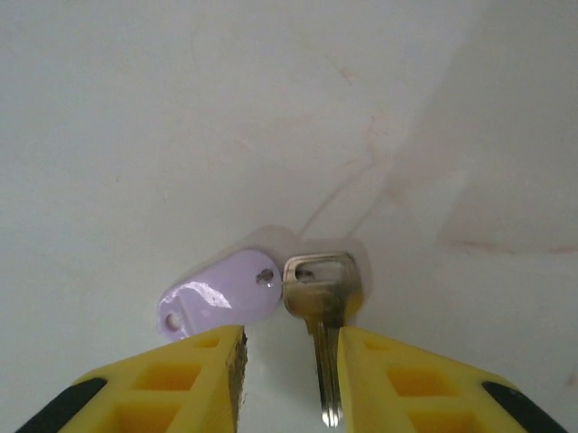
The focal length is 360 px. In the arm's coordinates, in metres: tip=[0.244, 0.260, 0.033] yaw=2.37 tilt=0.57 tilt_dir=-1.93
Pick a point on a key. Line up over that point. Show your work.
Key: pixel (320, 298)
Going straight down, the gripper lands at: (306, 326)
Error right in the picture ≈ 0.004 m
Error up in the picture ≈ 0.010 m
Picture right, in the arm's axes = (cos(yaw), sin(yaw)) = (cos(2.37), sin(2.37)) = (-0.717, 0.697)
Picture up, in the arm's axes = (-sin(yaw), cos(yaw)) = (-0.697, -0.717)
Move = error right × picture right + error up × picture up = 0.004 × (-0.717, 0.697) + 0.010 × (-0.697, -0.717) = (-0.010, -0.004) m
New position = tip + move = (0.244, 0.260) + (-0.010, -0.004) = (0.234, 0.256) m
Length of the move = √((-0.010)² + (-0.004)²) = 0.011 m
Lined up to begin with (within 0.02 m)? 0.011 < 0.02, so yes
